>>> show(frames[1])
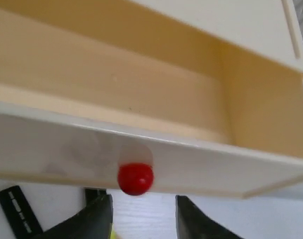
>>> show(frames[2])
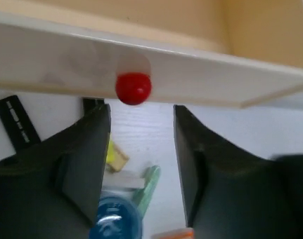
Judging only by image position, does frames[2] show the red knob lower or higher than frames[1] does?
Higher.
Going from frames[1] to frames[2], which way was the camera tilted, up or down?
Down.
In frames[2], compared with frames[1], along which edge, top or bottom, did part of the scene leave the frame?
Top.
